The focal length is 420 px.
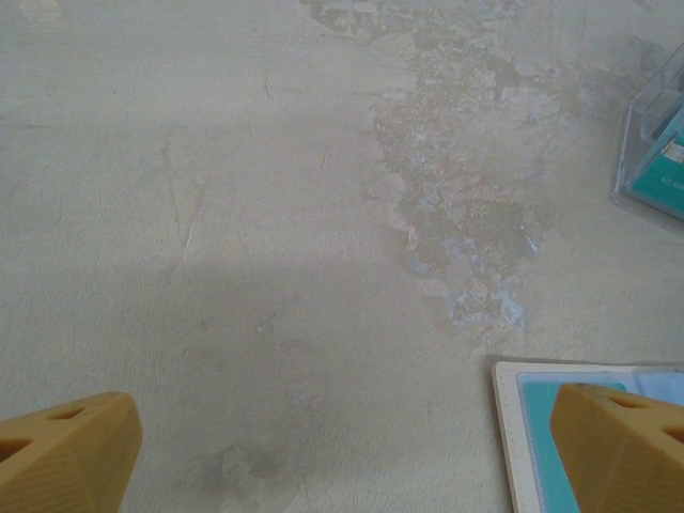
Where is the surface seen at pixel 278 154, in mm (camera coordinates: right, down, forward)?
(-34, -56, 237)

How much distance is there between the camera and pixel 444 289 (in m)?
0.21

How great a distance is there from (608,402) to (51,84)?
295 millimetres

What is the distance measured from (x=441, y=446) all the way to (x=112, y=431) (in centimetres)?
14.0

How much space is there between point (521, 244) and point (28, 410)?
0.806 feet

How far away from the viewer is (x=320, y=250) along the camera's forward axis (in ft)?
0.70

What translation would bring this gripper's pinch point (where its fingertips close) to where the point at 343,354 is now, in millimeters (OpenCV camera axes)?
(2, 12, 98)

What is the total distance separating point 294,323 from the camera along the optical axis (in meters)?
0.20

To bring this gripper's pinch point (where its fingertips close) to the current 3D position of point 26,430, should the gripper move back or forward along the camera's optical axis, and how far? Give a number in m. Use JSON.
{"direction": "back", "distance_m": 0.020}

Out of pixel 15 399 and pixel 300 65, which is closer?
pixel 15 399

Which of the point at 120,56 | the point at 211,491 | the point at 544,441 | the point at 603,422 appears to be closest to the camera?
the point at 603,422

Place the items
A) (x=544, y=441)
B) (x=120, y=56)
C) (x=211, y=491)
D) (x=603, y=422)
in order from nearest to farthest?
(x=603, y=422) < (x=211, y=491) < (x=544, y=441) < (x=120, y=56)

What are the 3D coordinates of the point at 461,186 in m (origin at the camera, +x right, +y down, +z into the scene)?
(0.073, -0.040, 0.245)

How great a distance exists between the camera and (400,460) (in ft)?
0.58

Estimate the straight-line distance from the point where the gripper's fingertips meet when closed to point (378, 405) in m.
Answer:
0.10

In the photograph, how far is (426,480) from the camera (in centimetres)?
17.4

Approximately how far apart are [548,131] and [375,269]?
16.3 centimetres

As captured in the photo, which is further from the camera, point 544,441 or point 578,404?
point 544,441

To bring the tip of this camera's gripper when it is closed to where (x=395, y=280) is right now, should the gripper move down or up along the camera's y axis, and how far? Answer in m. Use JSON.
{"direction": "up", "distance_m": 0.021}

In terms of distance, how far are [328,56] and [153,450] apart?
249 mm

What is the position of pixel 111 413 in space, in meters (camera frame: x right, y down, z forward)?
(-0.046, 0.033, 0.085)

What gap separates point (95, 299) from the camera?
187 millimetres

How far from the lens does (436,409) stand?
187 mm

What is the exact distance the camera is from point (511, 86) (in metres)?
0.29

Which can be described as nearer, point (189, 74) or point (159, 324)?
point (159, 324)

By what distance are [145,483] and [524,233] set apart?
0.22 meters

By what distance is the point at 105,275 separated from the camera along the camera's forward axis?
192mm
